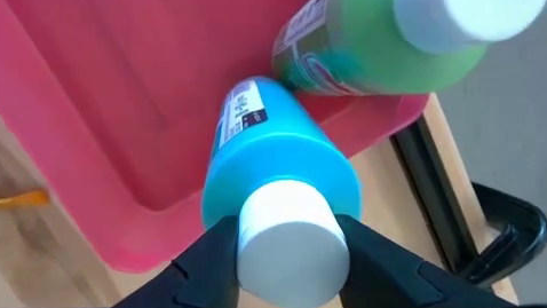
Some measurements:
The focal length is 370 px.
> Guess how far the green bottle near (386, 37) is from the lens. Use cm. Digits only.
11.0
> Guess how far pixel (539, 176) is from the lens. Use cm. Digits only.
125.5
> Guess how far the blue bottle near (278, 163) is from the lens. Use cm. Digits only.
10.5
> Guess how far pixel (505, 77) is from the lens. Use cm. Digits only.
118.4
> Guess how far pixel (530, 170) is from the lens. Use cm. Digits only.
124.5
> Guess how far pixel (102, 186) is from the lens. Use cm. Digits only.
20.9
